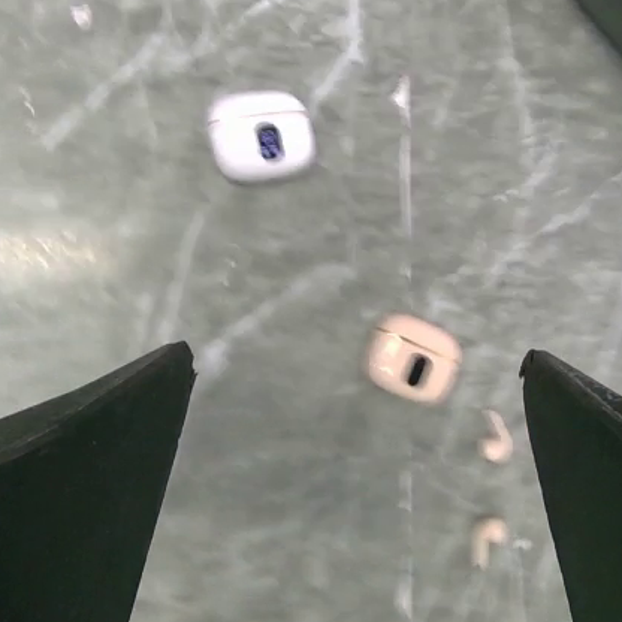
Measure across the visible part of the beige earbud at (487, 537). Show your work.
Actual size ≈ 3.0 cm
Edges: (471, 557), (502, 521)
Size in pixels = √((502 - 471)² + (557 - 521)²) = 48 px
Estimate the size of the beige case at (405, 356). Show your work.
Actual size ≈ 5.3 cm
Edges: (372, 345), (457, 373)
Size in pixels = √((457 - 372)² + (373 - 345)²) = 89 px
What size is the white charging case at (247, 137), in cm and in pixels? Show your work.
Actual size ≈ 5.3 cm
Edges: (211, 142), (313, 129)
Size in pixels = √((313 - 211)² + (142 - 129)²) = 103 px
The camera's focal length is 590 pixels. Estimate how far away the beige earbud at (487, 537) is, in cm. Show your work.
Depth = focal length · actual size / size in pixels = 590 · 3.0 / 48 = 36.9 cm
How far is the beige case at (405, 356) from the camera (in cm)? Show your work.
Depth = focal length · actual size / size in pixels = 590 · 5.3 / 89 = 35.1 cm
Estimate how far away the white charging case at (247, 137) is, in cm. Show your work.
Depth = focal length · actual size / size in pixels = 590 · 5.3 / 103 = 30.4 cm
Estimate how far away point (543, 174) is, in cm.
39.7
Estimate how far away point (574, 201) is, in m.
0.408
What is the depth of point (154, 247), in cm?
29.7
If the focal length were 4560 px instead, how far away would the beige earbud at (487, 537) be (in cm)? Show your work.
Depth = focal length · actual size / size in pixels = 4560 · 3.0 / 48 = 285.0 cm
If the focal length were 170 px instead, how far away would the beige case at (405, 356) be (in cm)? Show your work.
Depth = focal length · actual size / size in pixels = 170 · 5.3 / 89 = 10.1 cm
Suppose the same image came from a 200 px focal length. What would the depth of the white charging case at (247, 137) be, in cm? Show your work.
Depth = focal length · actual size / size in pixels = 200 · 5.3 / 103 = 10.3 cm
